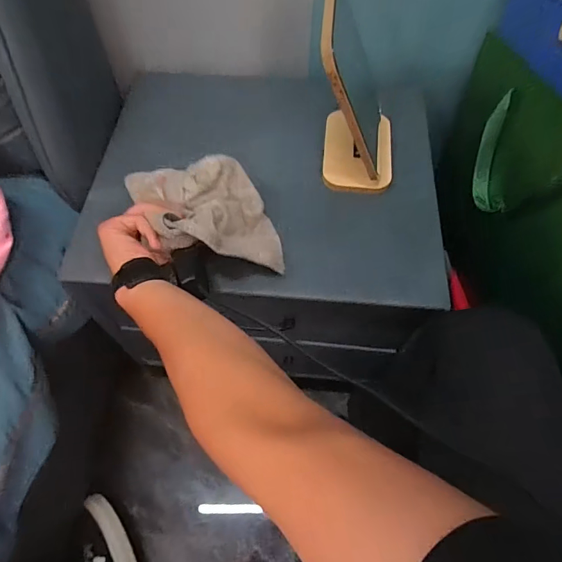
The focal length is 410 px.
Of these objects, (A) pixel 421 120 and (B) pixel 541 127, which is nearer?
(B) pixel 541 127

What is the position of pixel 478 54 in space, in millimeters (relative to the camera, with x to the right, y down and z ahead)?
(297, -341, 620)

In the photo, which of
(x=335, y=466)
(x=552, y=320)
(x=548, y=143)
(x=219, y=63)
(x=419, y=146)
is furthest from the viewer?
(x=219, y=63)

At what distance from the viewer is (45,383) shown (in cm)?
50.7

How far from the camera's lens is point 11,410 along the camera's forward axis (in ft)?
1.532

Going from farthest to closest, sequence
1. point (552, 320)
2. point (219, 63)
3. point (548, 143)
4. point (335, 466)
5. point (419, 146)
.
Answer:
point (219, 63) → point (419, 146) → point (552, 320) → point (548, 143) → point (335, 466)

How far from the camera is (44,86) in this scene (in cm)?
46.4

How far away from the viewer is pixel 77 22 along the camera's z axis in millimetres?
496

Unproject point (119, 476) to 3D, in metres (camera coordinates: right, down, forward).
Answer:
(-0.302, 0.366, 0.770)

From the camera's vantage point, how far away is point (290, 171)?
624mm

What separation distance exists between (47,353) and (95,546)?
387 mm

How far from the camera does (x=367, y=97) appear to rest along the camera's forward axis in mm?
588

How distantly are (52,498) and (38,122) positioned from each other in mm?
610

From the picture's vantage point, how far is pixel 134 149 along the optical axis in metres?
0.597

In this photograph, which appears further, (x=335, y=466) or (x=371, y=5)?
(x=371, y=5)

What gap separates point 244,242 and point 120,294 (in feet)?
0.499

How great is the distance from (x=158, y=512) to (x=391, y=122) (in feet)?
2.598

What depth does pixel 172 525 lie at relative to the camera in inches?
30.22

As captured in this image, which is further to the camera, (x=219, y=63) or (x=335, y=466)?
(x=219, y=63)

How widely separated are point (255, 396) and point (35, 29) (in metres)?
0.449

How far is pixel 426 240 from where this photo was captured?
537 millimetres

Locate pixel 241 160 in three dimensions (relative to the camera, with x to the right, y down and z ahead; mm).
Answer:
(-60, -185, 631)

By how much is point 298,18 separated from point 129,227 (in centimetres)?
41.3
